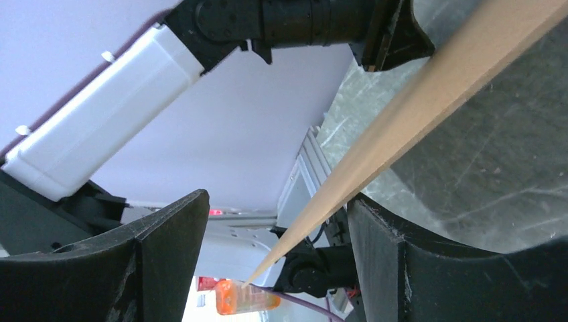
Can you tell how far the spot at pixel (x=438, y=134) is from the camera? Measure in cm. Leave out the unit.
34.2
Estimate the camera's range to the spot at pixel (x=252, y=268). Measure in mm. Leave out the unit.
372
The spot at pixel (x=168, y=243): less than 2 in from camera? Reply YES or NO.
NO
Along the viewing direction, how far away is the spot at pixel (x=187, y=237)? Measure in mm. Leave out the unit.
117
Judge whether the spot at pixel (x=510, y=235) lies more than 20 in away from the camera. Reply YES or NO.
NO
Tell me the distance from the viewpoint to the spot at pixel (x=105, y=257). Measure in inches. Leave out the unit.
2.6
